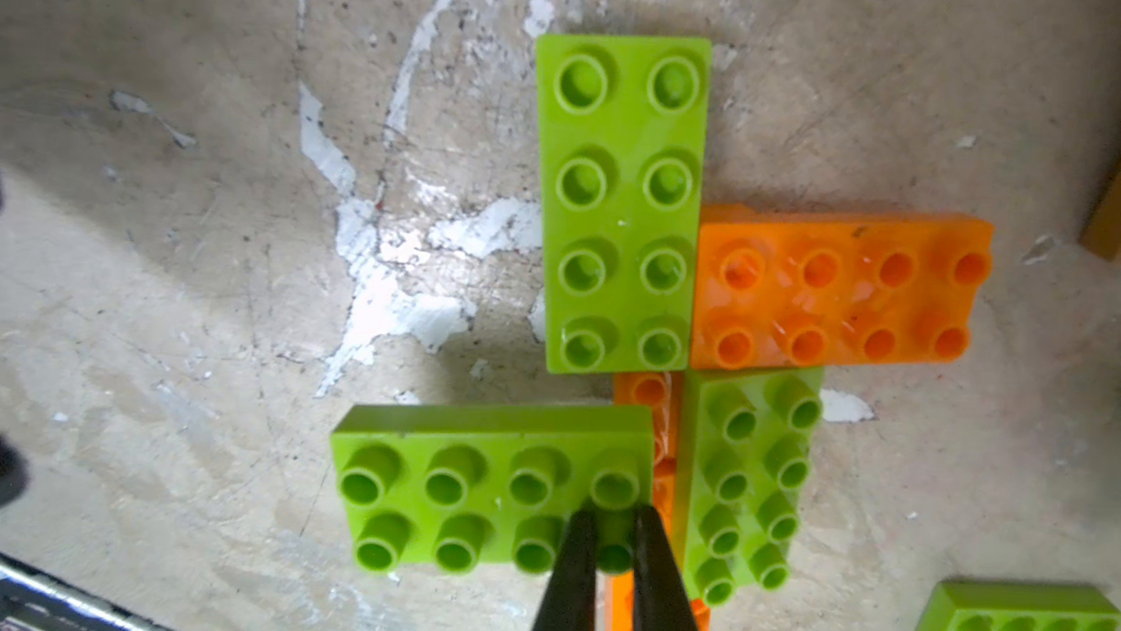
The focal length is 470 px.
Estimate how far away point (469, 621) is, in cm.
15.2
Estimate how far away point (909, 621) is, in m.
0.166
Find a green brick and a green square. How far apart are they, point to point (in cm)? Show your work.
Green brick: at (621, 90), depth: about 8.4 cm
Green square: at (750, 415), depth: about 10.3 cm
Difference in the image plane: about 6.7 cm
Depth difference = 10.3 - 8.4 = 1.9 cm
Total distance = sqrt(difference in the image plane^2 + depth difference^2) = sqrt(6.7^2 + 1.9^2) = 7.0 cm
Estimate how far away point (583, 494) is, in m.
0.094
